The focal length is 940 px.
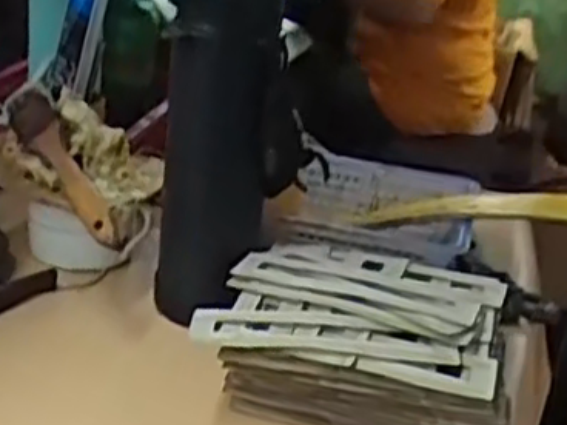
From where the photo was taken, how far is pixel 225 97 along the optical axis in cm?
62.6

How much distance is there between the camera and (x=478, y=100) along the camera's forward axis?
7.379 feet

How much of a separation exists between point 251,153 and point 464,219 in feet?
0.664

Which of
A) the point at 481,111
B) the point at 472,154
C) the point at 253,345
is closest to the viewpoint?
the point at 253,345

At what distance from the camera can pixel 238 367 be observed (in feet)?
1.810

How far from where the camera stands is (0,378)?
598 millimetres

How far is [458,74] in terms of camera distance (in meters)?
2.141

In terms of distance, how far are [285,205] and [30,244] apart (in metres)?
0.210

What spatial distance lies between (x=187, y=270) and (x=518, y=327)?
0.826 ft

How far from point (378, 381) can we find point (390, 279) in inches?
4.39

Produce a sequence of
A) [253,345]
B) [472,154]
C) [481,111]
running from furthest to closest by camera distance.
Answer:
1. [481,111]
2. [472,154]
3. [253,345]

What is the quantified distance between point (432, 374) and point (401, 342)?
31 millimetres

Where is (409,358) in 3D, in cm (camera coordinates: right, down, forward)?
(7.2, 8.4, 54.7)

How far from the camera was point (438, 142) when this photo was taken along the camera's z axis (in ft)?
7.263

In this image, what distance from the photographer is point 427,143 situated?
2184 mm

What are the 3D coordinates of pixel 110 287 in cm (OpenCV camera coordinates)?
(-13.3, 5.7, 71.6)

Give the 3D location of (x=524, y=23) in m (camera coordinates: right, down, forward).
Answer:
(0.674, -0.527, 2.757)

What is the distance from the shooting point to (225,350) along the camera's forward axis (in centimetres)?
54.6

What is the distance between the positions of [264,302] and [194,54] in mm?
164

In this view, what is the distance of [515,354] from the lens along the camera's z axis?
2.345 ft

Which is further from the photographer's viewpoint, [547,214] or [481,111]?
[481,111]

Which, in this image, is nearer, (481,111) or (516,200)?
(516,200)

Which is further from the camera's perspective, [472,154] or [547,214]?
[472,154]
